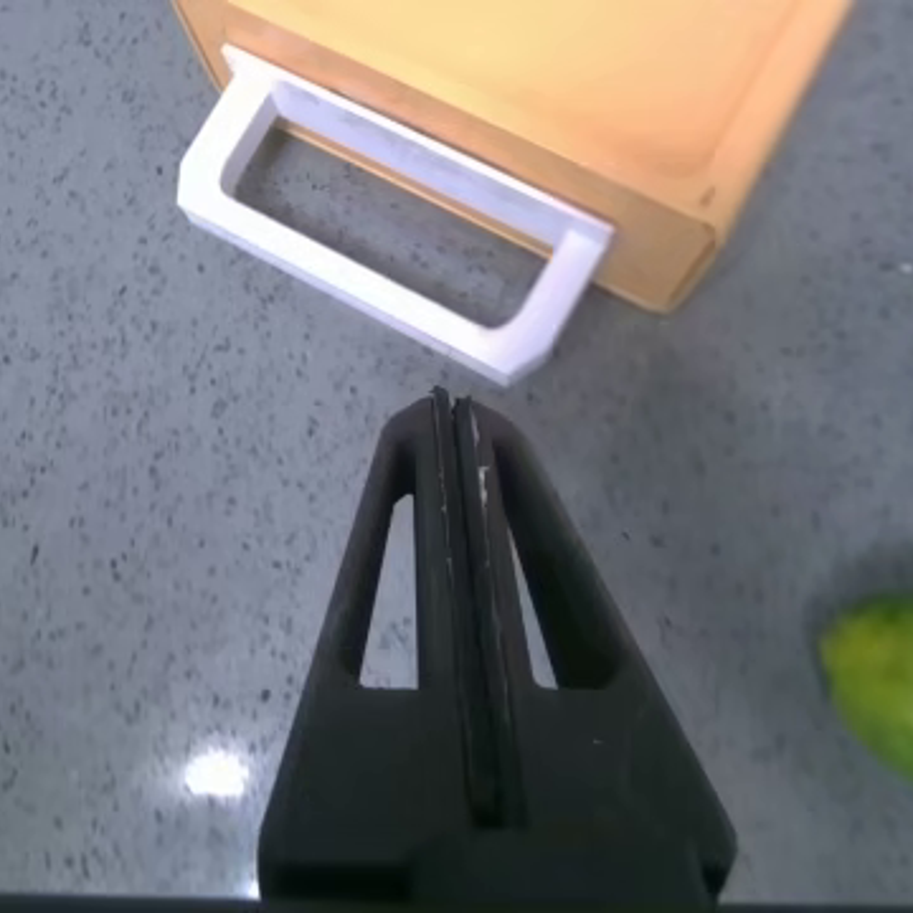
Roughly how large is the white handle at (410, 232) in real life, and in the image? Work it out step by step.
Actual size ≈ 14.4 cm
Edge pixels: (204, 129), (569, 312)
Size in the image = √((569 − 204)² + (312 − 129)²) = 408 px
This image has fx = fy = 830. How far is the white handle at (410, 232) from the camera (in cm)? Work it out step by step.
Depth = focal length × actual size / size in the image = 830 × 14.4 / 408 = 29.3 cm
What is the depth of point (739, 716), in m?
0.28
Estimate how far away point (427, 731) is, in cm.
7.1
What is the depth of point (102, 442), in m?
0.32
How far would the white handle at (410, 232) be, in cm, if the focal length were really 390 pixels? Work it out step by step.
Depth = focal length × actual size / size in the image = 390 × 14.4 / 408 = 13.8 cm
